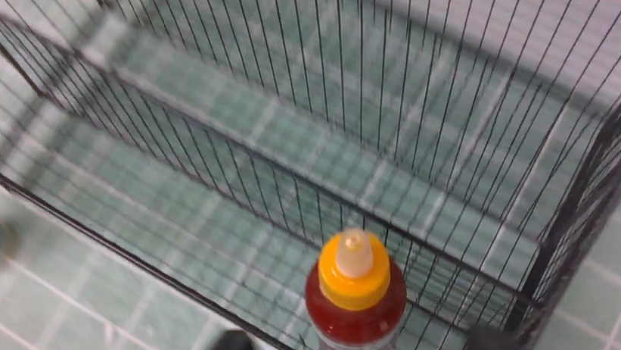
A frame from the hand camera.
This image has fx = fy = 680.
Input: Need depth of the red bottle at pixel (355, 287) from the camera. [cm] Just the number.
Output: 30.6
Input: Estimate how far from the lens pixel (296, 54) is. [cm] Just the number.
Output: 51.6
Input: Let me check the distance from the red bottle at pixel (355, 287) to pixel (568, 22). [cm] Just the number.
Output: 25.7
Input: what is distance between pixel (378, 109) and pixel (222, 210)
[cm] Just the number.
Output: 13.4
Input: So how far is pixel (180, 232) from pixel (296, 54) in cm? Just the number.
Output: 15.6
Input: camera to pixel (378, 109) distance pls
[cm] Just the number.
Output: 49.8
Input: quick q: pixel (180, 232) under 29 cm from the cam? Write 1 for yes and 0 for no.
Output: 0
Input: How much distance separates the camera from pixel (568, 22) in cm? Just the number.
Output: 45.0
